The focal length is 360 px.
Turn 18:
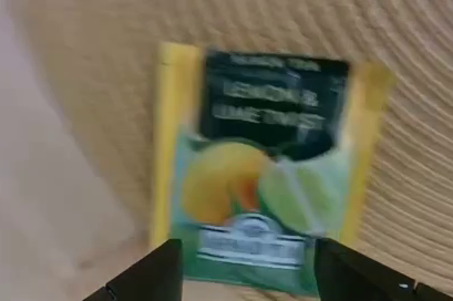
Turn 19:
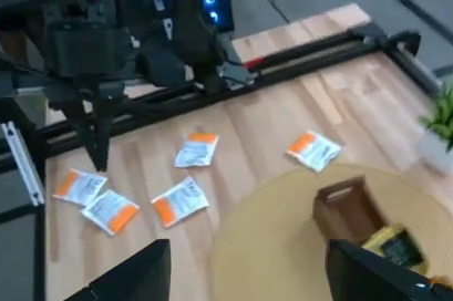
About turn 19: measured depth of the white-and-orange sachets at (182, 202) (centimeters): 60.1
